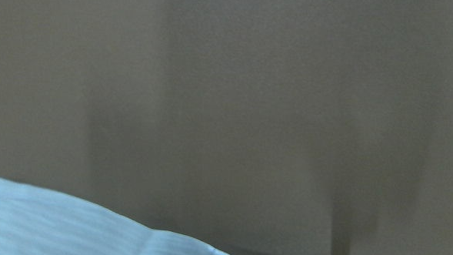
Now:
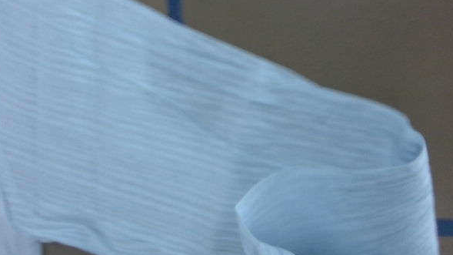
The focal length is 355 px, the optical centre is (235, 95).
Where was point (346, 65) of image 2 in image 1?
out of view
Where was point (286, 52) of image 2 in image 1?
out of view
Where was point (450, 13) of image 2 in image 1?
out of view
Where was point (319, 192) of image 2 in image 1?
out of view
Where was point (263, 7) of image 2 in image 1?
out of view
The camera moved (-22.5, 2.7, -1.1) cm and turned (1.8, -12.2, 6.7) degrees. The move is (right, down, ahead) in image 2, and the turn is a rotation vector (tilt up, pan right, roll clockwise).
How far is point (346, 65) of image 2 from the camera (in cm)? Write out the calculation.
Same point in image 1: out of view, so can't triangulate
Depth by eye ≈ 20.1 cm
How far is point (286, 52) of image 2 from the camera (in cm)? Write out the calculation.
Same point in image 1: out of view, so can't triangulate
Depth by eye ≈ 20.8 cm
